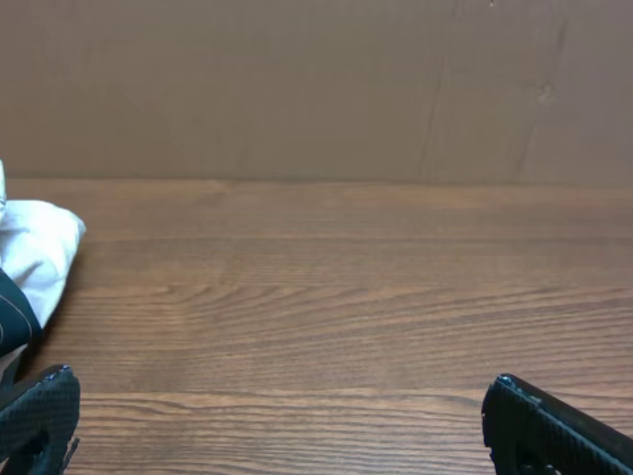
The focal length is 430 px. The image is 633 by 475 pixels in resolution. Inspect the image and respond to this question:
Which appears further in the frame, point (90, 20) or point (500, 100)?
point (500, 100)

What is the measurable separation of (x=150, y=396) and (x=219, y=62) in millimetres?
414

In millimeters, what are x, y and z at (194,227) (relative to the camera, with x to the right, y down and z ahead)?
(-142, -11, 488)

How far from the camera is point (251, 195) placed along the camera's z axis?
56.8 centimetres

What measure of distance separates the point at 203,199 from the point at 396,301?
0.291m

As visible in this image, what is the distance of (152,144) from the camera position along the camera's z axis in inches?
22.86

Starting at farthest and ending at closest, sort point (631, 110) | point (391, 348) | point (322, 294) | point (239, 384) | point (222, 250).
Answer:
point (631, 110)
point (222, 250)
point (322, 294)
point (391, 348)
point (239, 384)

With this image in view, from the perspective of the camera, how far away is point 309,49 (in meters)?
0.535

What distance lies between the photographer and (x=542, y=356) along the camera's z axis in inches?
13.67

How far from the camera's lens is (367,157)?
0.617 meters

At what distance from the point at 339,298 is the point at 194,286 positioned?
134mm

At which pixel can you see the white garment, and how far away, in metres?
[21, 244], 0.324 metres

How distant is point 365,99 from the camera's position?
1.880 feet

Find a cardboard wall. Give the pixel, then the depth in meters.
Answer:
[257, 81], 0.549 meters

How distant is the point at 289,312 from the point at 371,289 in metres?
0.084

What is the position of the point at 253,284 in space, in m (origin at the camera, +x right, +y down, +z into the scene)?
(-0.060, 0.044, 0.402)

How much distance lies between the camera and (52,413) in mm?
81

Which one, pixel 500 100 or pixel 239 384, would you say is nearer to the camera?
pixel 239 384

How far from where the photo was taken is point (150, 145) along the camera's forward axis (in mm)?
582
